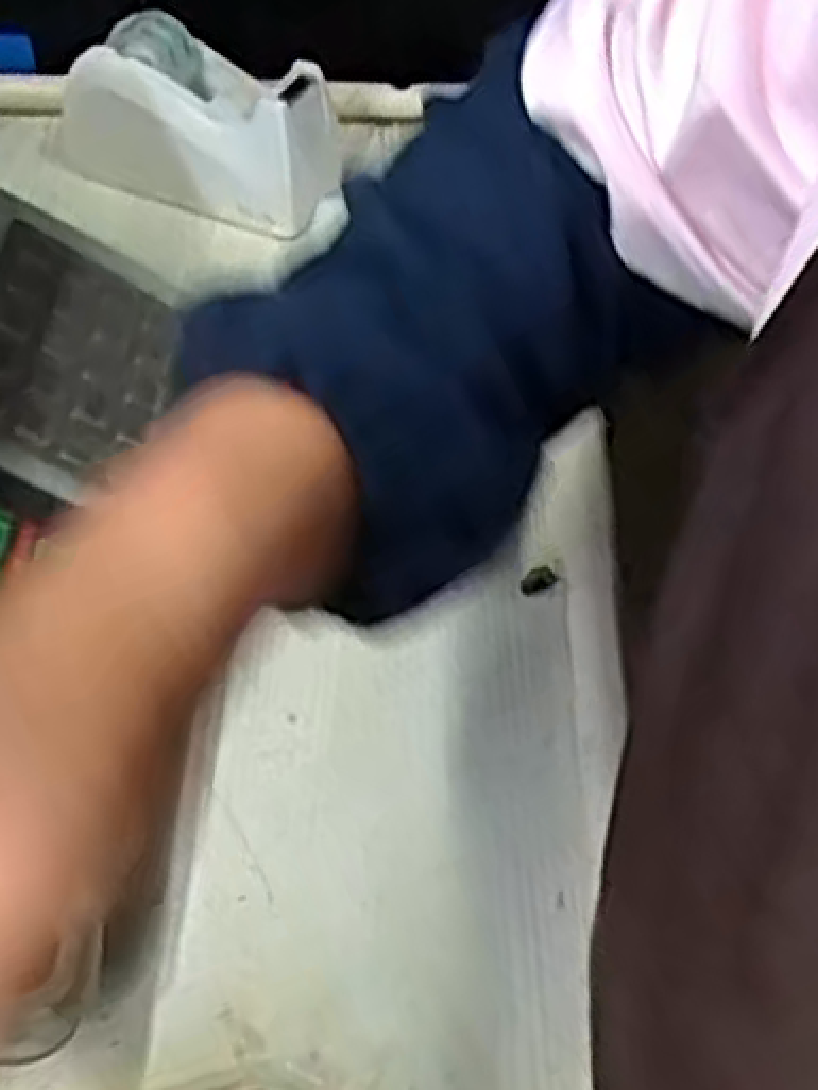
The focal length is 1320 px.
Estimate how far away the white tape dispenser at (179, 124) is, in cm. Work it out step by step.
Endpoints: (66, 75), (343, 168)
Real size ≈ 15.2 cm
Apparent size = √((343 - 66)² + (168 - 75)²) = 292 px
Distance from the camera = focal length × real size / apparent size = 1320 × 15.2 / 292 = 68.7 cm
